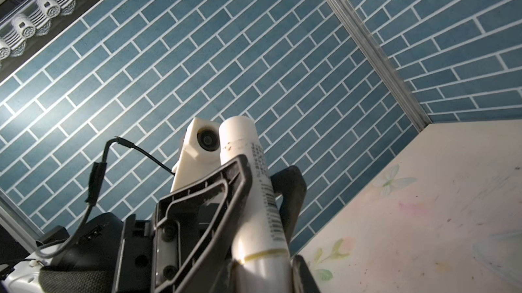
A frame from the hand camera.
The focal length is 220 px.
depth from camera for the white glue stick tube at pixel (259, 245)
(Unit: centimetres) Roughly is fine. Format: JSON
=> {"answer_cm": 9}
